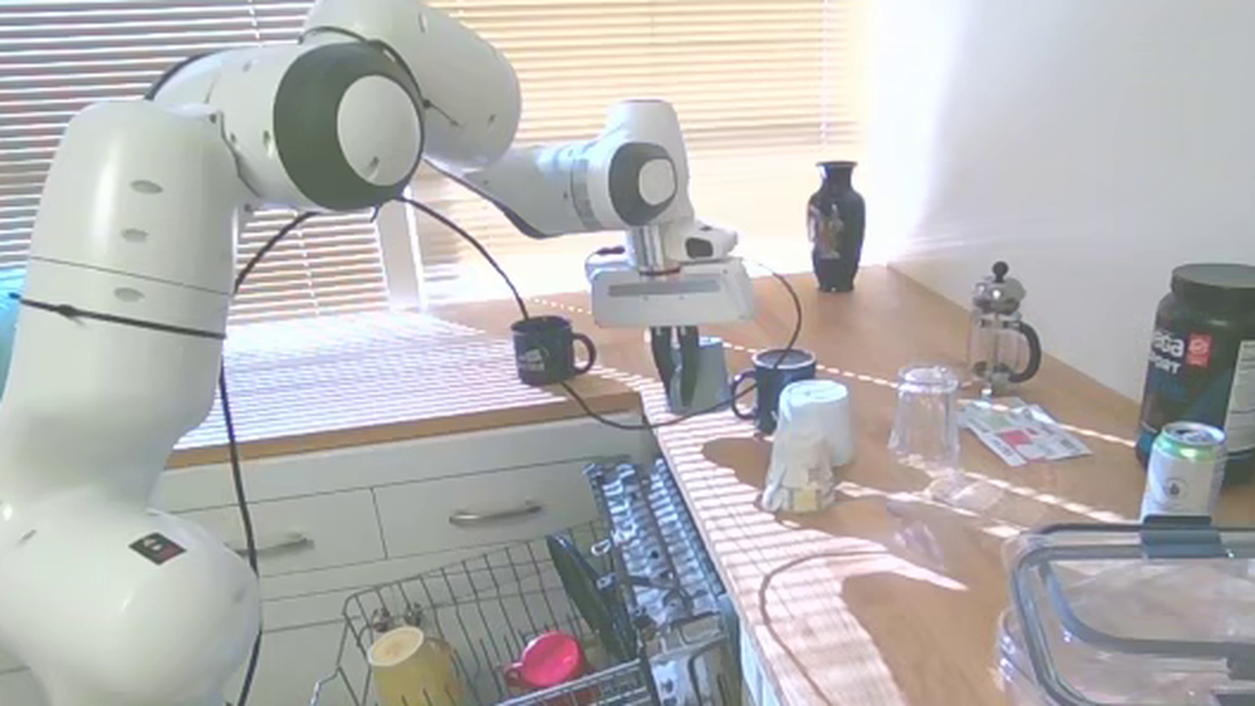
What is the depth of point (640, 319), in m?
1.10
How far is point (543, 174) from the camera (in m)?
0.96
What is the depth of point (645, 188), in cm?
94.4
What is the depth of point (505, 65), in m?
0.75
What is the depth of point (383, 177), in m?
0.60
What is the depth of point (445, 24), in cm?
70.1
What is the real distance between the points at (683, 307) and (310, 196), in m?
0.54
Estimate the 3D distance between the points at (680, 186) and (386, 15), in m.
0.43
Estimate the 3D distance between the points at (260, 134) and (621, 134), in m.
0.44
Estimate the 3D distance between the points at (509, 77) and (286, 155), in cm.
24.0
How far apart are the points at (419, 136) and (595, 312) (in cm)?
50.8
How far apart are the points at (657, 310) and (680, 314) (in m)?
0.03
